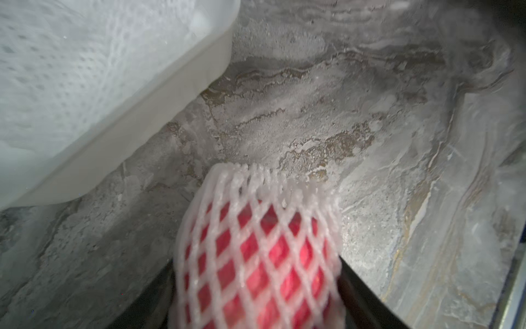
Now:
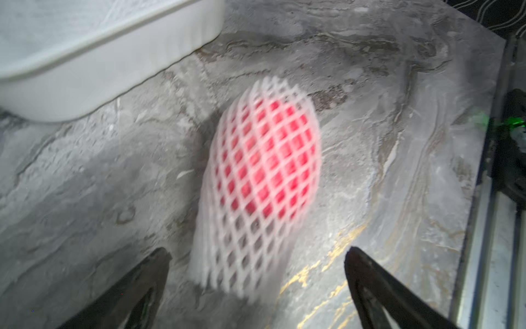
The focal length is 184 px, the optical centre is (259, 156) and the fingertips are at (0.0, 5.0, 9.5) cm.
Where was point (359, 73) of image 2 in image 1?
[391, 103]
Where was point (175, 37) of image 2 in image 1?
[177, 94]
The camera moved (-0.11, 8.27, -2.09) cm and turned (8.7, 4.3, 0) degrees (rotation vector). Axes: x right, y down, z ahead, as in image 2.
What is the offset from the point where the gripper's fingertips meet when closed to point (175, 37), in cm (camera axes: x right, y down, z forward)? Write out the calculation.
Match in image 1: (177, 94)
Lens distortion: small
With the camera's turn undone = (177, 94) rotated by (-8.7, -4.3, 0) degrees = (163, 122)
Shift in y = 122 − 37 = 85 px
Pixels from centre = 122 − 156 = -34 px
Depth = (focal length × move down − pixels from centre × move ahead) ÷ shift = (184 × 8.27 − (-34) × (-2.09)) ÷ 85 = (1521.68 − 71.06) ÷ 85 = 1450.62 ÷ 85 = 17.1 cm
Right of the camera ≈ -7.8 cm
Down from the camera ≈ -10.3 cm
Offset = (right, down, depth) − fingertips = (-7.8, -10.3, 17.1) − (0.0, 5.0, 9.5) = (-7.8, -15.3, 7.6) cm
If I closed now, would that point be between the fingertips? no
